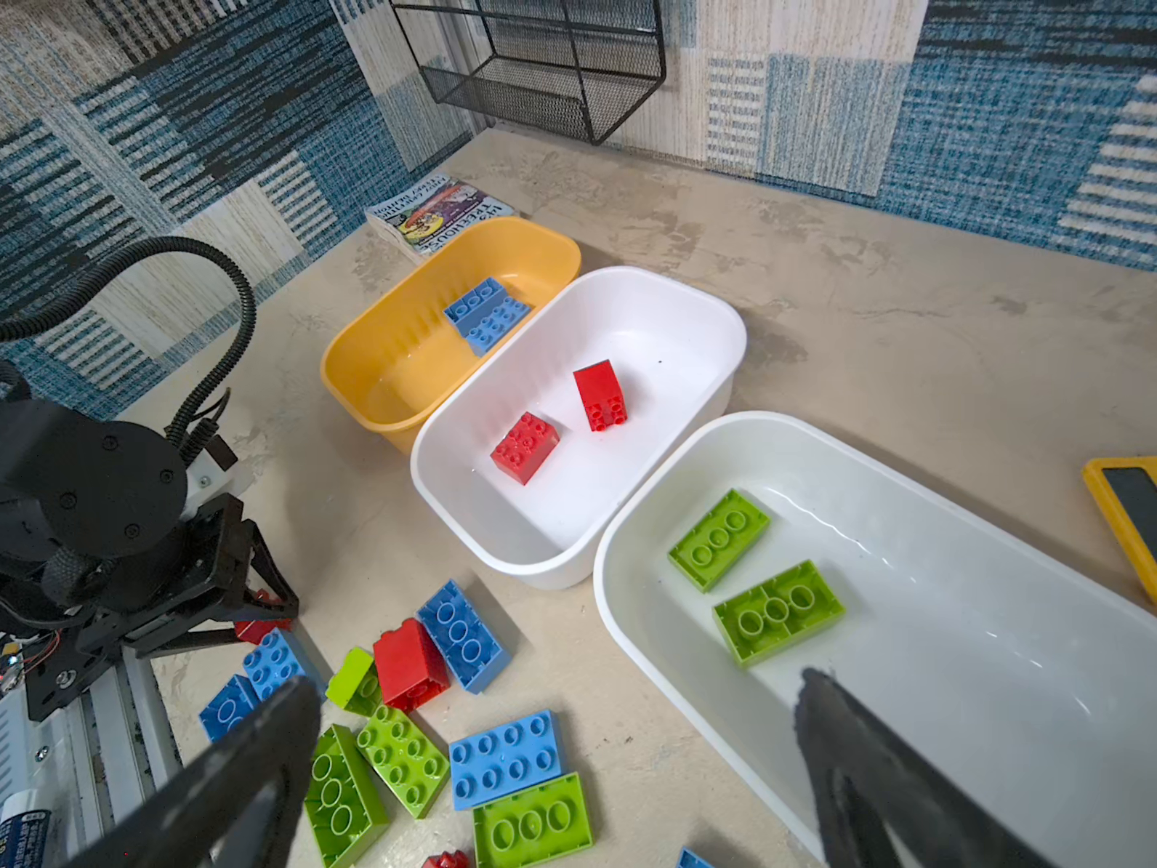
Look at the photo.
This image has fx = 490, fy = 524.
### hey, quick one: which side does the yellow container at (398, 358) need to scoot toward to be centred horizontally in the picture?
right

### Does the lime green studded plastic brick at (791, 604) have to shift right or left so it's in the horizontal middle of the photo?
left

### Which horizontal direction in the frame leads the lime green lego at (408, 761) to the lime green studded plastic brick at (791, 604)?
right

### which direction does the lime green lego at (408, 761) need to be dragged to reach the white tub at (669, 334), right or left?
right

